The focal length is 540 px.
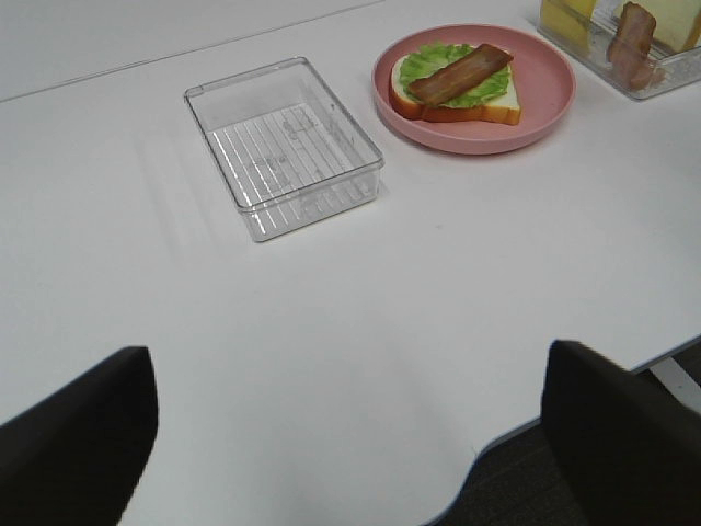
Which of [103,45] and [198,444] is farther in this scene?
[103,45]

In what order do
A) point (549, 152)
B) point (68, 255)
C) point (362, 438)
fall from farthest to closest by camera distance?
point (549, 152)
point (68, 255)
point (362, 438)

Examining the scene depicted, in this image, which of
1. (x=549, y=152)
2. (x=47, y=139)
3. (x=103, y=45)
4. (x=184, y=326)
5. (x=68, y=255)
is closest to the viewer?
(x=184, y=326)

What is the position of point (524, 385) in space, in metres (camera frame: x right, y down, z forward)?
(0.122, 0.101, 0.377)

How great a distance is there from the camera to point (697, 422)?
8.4 cm

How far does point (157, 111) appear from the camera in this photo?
0.605 meters

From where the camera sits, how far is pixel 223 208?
0.502 m

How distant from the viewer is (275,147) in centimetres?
55.6

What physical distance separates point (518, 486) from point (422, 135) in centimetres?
78.1

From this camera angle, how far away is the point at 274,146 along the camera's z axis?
558 mm

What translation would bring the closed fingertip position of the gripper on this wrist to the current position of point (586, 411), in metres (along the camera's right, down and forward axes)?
(0.045, 0.001, -0.018)

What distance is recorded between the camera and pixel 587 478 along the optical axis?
0.338ft

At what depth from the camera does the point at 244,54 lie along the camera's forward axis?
26.58 inches

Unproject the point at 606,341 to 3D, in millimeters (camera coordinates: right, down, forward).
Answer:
(187, 74, 397)

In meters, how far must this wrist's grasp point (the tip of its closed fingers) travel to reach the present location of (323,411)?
0.265

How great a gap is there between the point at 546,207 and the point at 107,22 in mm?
624

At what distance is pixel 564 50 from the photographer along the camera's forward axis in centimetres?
64.7

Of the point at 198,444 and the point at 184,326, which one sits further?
the point at 184,326

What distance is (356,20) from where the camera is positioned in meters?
0.718

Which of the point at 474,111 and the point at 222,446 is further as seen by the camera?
the point at 474,111

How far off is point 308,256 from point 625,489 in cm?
37.9

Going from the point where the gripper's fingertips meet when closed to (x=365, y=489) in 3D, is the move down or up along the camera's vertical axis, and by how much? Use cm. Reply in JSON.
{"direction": "down", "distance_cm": 12.3}

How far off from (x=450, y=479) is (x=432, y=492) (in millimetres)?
15

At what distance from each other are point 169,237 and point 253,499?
24.0 centimetres

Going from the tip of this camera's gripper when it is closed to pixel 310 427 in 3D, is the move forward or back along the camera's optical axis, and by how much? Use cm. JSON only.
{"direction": "forward", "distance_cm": 24.3}

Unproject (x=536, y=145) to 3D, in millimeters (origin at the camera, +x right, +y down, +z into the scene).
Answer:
(187, -94, 542)

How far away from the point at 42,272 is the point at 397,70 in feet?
1.309
